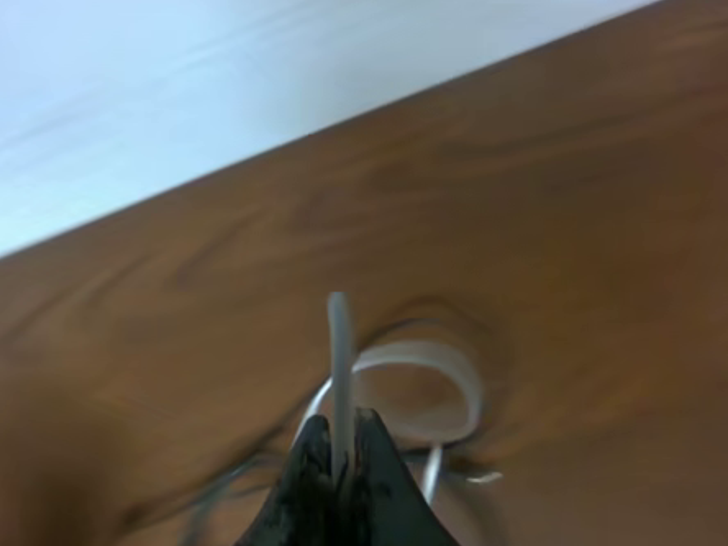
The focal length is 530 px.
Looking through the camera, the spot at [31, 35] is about 34.9 centimeters away.
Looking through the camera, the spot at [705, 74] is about 52.4 centimeters away.
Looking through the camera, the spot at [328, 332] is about 48.7 centimeters away.
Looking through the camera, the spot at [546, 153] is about 51.8 centimeters away.
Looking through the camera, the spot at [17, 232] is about 52.2 centimeters away.
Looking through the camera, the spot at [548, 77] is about 54.5 centimeters away.
